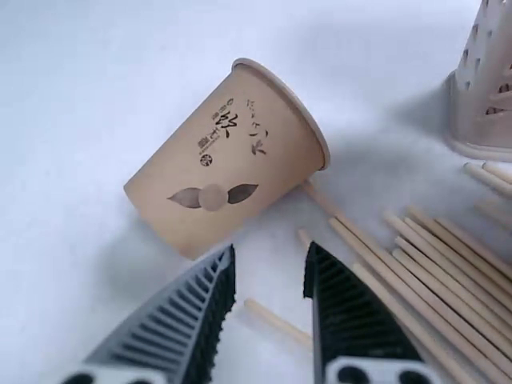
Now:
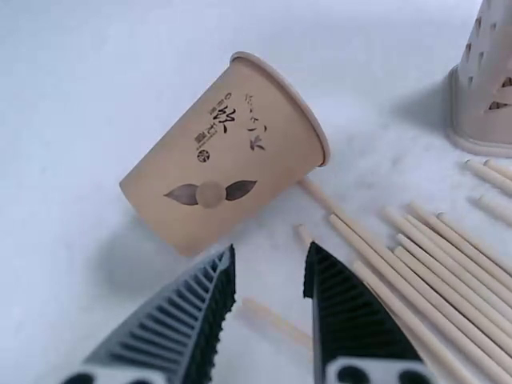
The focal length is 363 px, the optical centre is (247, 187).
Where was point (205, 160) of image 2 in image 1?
[207, 164]
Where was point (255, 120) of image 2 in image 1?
[257, 125]
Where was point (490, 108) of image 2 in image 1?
[487, 113]
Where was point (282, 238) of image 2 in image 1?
[283, 240]
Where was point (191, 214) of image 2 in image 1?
[194, 217]
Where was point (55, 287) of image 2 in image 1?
[60, 288]
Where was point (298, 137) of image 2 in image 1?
[298, 141]
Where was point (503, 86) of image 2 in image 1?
[500, 91]
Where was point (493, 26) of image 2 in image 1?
[489, 34]
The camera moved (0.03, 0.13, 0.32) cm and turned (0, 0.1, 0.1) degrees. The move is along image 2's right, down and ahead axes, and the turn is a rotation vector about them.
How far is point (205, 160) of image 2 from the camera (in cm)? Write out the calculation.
Same point in image 1: (207, 164)
Lens distortion: small
Corrected for the turn = (207, 164) rotated by (0, -0.1, -0.1) degrees = (206, 164)
Parallax in y = 164 − 160 = 4 px, too small to triangulate
Depth by eye ≈ 14.1 cm
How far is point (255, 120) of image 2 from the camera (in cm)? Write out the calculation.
Same point in image 1: (257, 125)
Lens distortion: small
Corrected for the turn = (257, 125) rotated by (0, -0.1, -0.1) degrees = (256, 125)
Parallax in y = 125 − 120 = 5 px, too small to triangulate
Depth by eye ≈ 14.1 cm
